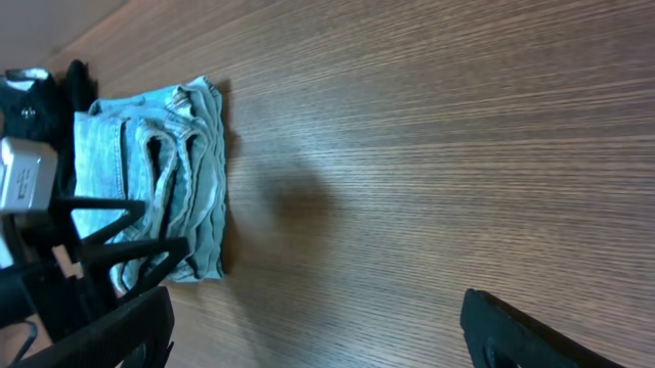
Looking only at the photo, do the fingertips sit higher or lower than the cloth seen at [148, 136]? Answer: In the photo, the fingertips appear lower than the cloth seen at [148, 136].
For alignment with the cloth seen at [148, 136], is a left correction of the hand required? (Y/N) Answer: Y
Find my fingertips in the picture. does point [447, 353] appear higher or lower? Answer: In the picture, point [447, 353] appears lower than the fingertips.
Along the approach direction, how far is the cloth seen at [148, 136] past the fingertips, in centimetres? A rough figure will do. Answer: About 22 centimetres along the axis.
